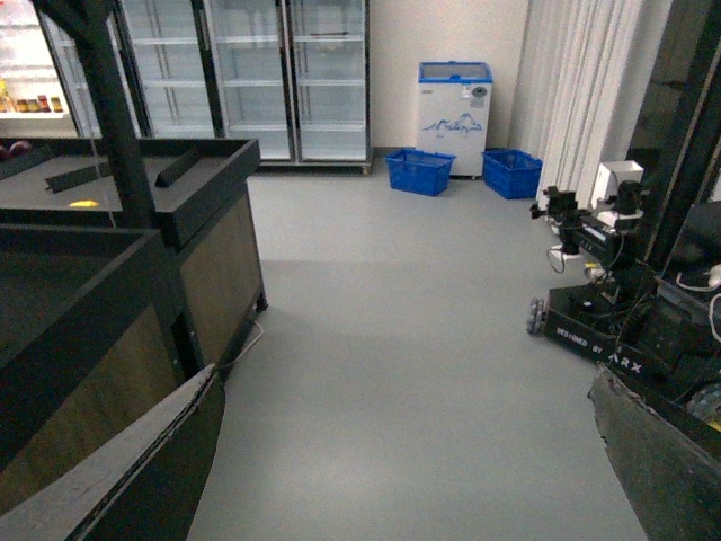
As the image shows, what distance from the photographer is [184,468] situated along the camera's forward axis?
0.269 feet

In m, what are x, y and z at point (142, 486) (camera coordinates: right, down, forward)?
(-0.034, 0.033, 0.069)

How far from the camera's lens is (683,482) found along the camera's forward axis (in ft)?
0.25

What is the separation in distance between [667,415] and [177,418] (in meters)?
0.09

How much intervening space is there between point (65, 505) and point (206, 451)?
3.1 cm

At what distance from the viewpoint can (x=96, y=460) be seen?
0.07 meters

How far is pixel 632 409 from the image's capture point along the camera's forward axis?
85mm

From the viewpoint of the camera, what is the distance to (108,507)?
62 millimetres

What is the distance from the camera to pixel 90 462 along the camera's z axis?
6.8 cm

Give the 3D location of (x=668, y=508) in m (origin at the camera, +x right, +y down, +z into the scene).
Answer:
(0.054, 0.041, 0.078)

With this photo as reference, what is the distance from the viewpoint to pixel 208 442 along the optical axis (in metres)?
0.09

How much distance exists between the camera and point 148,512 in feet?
0.23

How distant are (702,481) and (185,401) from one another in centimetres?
8.9

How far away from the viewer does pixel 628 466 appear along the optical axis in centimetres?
8.7

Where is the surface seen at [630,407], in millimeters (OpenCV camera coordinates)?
(52, 25, 86)
